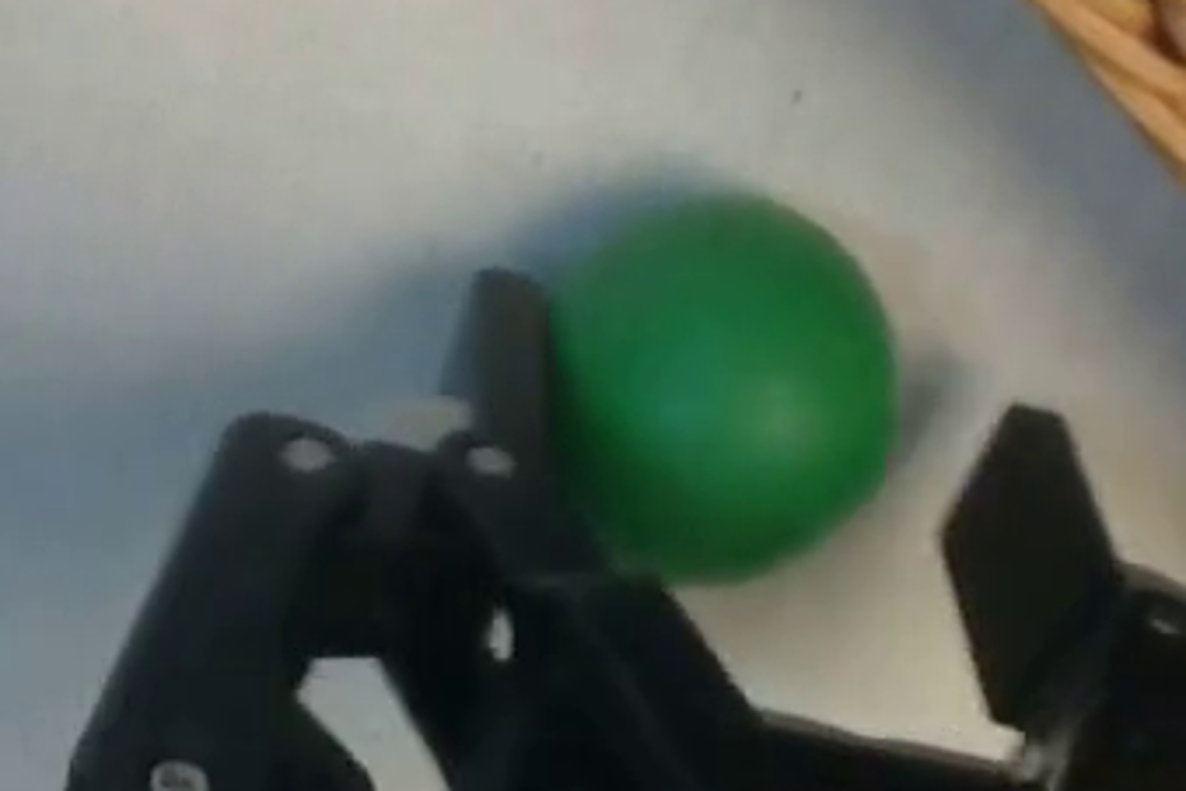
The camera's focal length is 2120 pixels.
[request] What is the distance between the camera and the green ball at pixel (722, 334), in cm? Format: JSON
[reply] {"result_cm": 22.1}
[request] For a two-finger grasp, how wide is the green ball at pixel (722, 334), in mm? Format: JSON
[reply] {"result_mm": 36}
